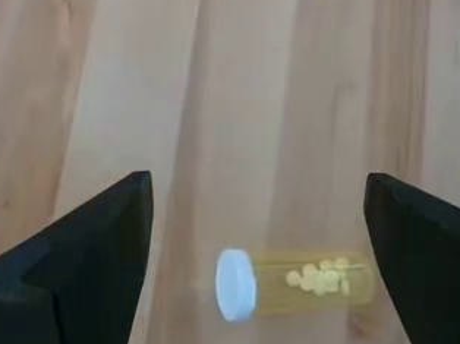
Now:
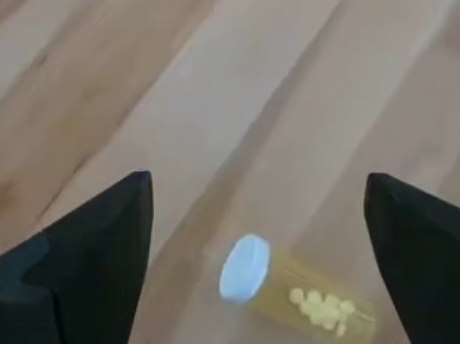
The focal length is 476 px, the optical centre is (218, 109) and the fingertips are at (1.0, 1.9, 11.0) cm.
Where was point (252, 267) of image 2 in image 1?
[241, 281]
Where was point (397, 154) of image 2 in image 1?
[319, 106]
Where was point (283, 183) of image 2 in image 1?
[232, 187]
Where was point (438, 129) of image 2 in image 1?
[343, 64]
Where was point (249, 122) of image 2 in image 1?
[174, 145]
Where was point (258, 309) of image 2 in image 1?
[264, 312]
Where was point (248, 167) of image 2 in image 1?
[194, 186]
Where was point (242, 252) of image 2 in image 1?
[226, 271]
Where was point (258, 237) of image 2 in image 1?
[234, 250]
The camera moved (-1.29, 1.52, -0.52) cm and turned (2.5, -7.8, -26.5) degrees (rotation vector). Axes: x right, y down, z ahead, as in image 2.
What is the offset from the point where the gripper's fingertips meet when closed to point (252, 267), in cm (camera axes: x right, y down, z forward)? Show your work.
In image 1: (241, 281)
Lens distortion: small
Without the rotation = (241, 281) rotated by (-2.5, 7.8, 26.5) degrees = (219, 312)
Disparity in y = 312 - 267 = 45 px
Pixels from centre = 312 - 109 = 203 px
Depth = (focal length * move down - pixels from centre * move ahead) / disparity = (476 * 1.52 - 203 * (-0.52)) / 45 = (723.52 - (-105.56)) / 45 = 829.08 / 45 = 18.4 cm
Right of the camera = (x - centre x) * depth / focal length = (252 - 218) * 18.4 / 476 = 1.3 cm
Down from the camera = (y - centre y) * depth / focal length = (267 - 109) * 18.4 / 476 = 6.1 cm
From the fingertips = (right, down, depth) - fingertips = (1.3, 6.1, 18.4) - (1.0, 1.9, 11.0) = (0.3, 4.2, 7.4) cm
Between the fingers? no
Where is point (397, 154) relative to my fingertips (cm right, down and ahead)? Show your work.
In image 1: (319, 106)
Lens distortion: small
Without the rotation = (319, 106) rotated by (-2.5, 7.8, 26.5) degrees = (373, 189)
Disparity in y = 189 - 154 = 35 px
Pixels from centre = 189 - 109 = 80 px
Depth = (focal length * move down - pixels from centre * move ahead) / disparity = (476 * 1.52 - 80 * (-0.52)) / 35 = (723.52 - (-41.6)) / 35 = 765.12 / 35 = 21.9 cm
Right of the camera = (x - centre x) * depth / focal length = (397 - 218) * 21.9 / 476 = 8.2 cm
Down from the camera = (y - centre y) * depth / focal length = (154 - 109) * 21.9 / 476 = 2.1 cm
From the fingertips = (right, down, depth) - fingertips = (8.2, 2.1, 21.9) - (1.0, 1.9, 11.0) = (7.2, 0.2, 10.9) cm
Between the fingers? no
